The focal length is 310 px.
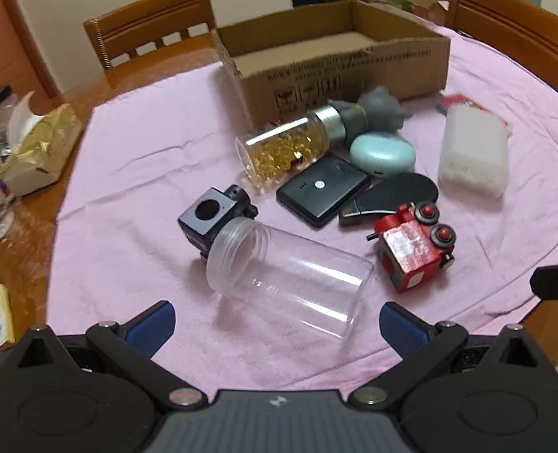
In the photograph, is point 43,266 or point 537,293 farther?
point 43,266

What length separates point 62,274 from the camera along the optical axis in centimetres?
24.6

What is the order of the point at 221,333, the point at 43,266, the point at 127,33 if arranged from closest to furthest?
the point at 221,333
the point at 43,266
the point at 127,33

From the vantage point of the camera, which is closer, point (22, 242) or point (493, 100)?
point (22, 242)

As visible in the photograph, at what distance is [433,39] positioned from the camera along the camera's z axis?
10.58 inches

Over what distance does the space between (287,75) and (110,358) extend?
0.266 meters

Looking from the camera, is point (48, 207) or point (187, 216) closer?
point (187, 216)

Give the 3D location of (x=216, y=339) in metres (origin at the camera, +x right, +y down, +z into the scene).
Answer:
(-0.041, 0.074, 0.195)

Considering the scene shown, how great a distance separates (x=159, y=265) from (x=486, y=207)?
27.7cm

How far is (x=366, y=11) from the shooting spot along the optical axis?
0.410 meters

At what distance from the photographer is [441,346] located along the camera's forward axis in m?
0.077

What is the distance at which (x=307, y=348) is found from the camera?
0.183 meters

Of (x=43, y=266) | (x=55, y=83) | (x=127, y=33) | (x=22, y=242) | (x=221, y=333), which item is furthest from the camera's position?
(x=55, y=83)

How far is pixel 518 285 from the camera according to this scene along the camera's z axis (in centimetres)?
17.8

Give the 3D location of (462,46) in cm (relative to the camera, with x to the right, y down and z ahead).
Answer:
(32.8, -32.2, 42.1)

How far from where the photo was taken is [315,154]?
0.272 metres

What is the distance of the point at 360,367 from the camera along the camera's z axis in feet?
0.559

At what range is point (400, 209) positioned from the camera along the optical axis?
0.676 feet

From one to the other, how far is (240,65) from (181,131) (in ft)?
0.518

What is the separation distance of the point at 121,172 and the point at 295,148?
0.666 feet

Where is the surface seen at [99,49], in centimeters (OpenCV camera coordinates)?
(-52.7, -52.3, 70.6)

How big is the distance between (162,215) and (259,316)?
13.6 cm

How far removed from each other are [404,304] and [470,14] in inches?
28.60
